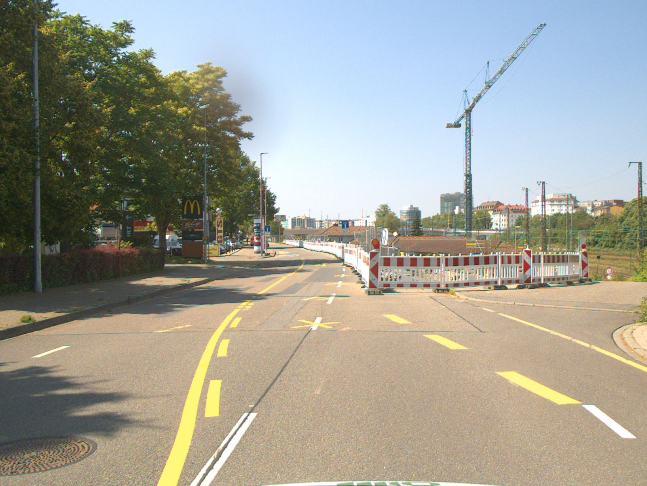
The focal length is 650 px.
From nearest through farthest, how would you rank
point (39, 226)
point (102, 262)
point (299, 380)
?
point (299, 380) < point (39, 226) < point (102, 262)

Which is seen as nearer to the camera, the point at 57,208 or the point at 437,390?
the point at 437,390

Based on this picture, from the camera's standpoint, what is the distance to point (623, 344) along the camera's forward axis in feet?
29.8

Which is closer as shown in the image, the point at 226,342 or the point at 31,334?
the point at 226,342

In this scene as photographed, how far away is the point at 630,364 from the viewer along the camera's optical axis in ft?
25.6

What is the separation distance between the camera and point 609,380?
696 centimetres

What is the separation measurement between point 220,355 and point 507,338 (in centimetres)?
434

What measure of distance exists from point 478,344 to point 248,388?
12.5ft

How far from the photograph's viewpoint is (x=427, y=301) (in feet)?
53.9

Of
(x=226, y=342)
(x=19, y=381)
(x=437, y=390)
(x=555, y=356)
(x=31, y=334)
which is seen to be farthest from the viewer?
(x=31, y=334)

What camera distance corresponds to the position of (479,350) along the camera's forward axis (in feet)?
28.8

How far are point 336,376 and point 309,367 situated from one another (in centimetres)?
62

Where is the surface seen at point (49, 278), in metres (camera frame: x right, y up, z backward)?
(-8.00, -0.99, -19.54)

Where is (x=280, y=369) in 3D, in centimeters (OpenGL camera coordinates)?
(-50, -142, -771)

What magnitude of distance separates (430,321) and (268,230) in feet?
185

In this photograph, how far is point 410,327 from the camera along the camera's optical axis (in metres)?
11.4

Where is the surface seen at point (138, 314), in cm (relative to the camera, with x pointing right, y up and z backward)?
(-406, -150, -1457)

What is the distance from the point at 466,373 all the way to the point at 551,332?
3.69m

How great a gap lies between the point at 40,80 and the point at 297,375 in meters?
14.8

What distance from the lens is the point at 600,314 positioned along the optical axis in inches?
519

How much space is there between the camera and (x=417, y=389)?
6.70 m

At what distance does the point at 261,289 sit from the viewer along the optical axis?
841 inches

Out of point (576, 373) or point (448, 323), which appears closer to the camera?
point (576, 373)
